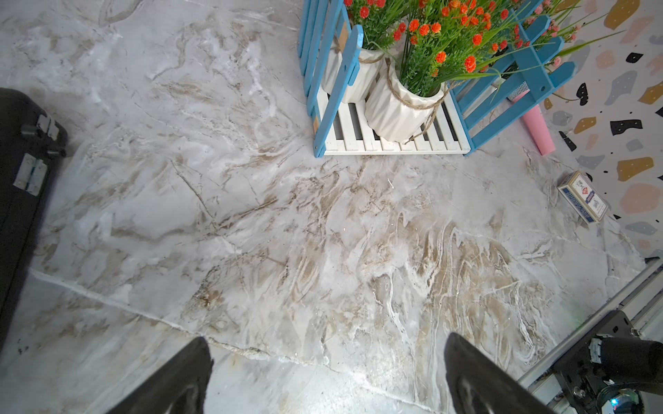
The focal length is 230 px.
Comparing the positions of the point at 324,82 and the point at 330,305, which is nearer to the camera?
the point at 330,305

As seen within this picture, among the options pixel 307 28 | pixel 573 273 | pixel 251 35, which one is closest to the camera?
pixel 307 28

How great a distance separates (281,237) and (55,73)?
32.9 cm

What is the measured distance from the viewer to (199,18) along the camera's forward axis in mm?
361

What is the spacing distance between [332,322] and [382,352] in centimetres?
7.1

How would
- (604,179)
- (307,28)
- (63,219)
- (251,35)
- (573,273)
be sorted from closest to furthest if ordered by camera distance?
(63,219) < (307,28) < (251,35) < (573,273) < (604,179)

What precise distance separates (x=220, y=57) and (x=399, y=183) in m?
0.326

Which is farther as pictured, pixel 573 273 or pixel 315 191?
pixel 573 273

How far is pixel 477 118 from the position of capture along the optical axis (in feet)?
1.323

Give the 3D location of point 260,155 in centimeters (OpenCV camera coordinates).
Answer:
(-9.3, -7.6, 31.9)

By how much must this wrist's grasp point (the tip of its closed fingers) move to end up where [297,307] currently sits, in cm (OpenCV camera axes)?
(-3.7, 5.1, 17.8)

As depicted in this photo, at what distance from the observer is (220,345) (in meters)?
0.242

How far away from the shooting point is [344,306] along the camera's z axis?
0.287 metres

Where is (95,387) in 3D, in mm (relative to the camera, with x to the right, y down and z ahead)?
(-209, 144, 208)

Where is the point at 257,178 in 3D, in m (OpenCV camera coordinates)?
(-0.094, -0.045, 0.308)

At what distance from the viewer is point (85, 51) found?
0.299 m

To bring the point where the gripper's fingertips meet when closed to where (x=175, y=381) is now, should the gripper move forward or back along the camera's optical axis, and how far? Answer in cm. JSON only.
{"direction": "back", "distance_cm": 2.3}

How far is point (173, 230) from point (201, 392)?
0.222 meters

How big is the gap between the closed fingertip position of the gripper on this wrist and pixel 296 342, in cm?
18.9

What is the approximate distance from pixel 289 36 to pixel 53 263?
0.424m

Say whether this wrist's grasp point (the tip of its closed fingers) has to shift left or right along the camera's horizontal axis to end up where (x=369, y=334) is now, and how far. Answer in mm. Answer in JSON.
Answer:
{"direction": "right", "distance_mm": 50}

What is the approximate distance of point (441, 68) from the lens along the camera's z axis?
10.67 inches

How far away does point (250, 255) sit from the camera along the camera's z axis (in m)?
0.277

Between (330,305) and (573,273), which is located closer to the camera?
(330,305)

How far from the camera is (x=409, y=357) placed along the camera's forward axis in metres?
0.290

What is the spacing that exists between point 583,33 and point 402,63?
1.760 feet

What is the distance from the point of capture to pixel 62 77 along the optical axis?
0.282 m
